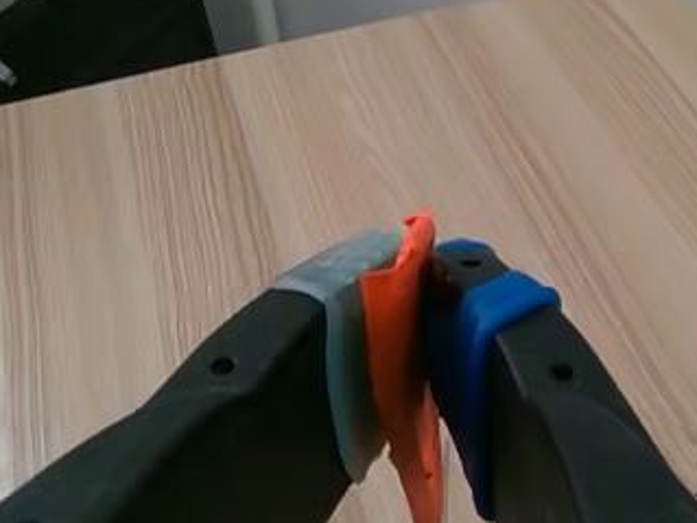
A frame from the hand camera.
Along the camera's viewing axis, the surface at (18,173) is 64 centimetres out.
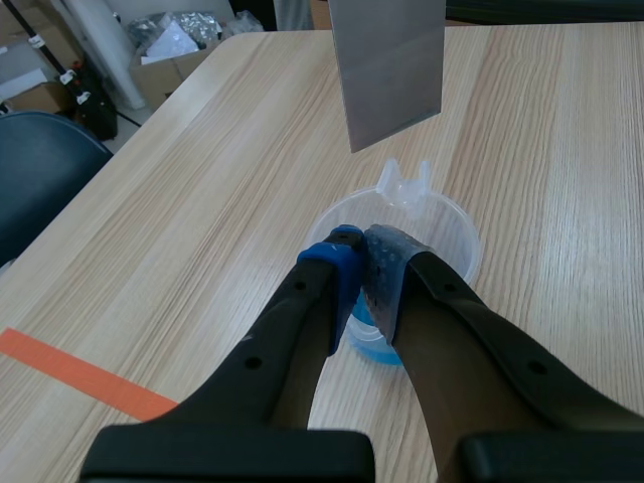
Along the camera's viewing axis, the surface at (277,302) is 9 centimetres out.
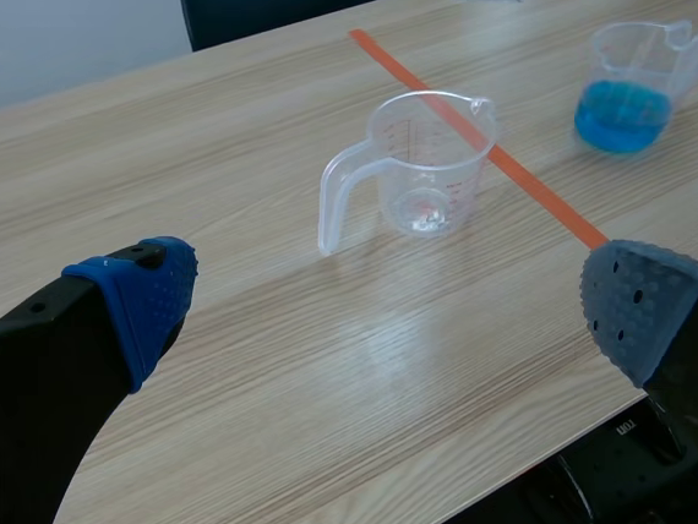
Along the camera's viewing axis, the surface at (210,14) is 68 centimetres out.
